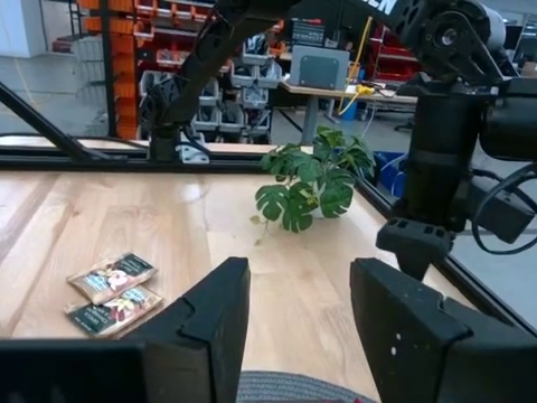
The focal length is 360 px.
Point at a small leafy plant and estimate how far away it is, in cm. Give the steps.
Location: (316, 175)
Edges: (257, 208), (369, 151)
Span in the image = √((369 - 257)² + (208 - 151)²) = 126 px
Actual span ≈ 19.3 cm
Distance = focal length × actual span / span in the image = 360 × 19.3 / 126 = 55.1 cm
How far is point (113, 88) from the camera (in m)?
2.517
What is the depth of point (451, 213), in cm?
33.5
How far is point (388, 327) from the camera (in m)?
0.079
